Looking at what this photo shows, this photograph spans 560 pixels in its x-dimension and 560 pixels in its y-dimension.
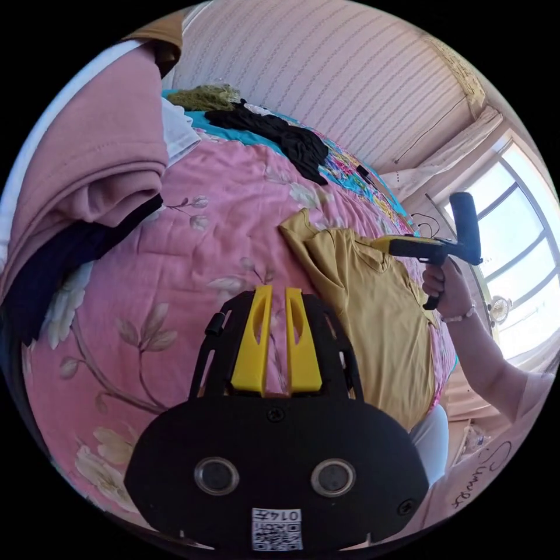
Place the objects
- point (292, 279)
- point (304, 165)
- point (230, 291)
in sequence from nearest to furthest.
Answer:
point (230, 291) < point (292, 279) < point (304, 165)

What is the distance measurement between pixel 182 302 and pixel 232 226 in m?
0.124

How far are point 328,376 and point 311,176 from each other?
0.499 meters

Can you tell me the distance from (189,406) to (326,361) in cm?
6.0

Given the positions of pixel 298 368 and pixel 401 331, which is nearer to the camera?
pixel 298 368

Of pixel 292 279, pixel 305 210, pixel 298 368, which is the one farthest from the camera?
pixel 305 210

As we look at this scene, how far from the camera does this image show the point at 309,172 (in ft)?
1.364

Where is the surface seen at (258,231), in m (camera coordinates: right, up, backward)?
(-0.034, 0.079, -0.231)

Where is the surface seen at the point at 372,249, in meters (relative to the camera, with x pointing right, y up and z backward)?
(0.244, 0.097, -0.399)

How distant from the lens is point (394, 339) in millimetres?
295

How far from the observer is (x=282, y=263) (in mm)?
228

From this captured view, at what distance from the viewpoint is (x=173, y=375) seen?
0.373ft

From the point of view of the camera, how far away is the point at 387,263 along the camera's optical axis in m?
0.411

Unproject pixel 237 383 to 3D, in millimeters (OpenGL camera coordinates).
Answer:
(-18, -40, -60)

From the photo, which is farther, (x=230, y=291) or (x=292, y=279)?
(x=292, y=279)

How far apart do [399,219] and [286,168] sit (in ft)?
3.081

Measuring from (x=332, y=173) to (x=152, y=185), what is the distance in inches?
27.07

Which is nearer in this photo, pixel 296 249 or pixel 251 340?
pixel 251 340

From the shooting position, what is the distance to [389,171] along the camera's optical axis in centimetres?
133.9

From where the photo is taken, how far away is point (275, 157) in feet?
1.214

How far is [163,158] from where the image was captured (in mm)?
77

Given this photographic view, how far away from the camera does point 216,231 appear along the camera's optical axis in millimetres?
199

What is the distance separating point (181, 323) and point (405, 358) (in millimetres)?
428
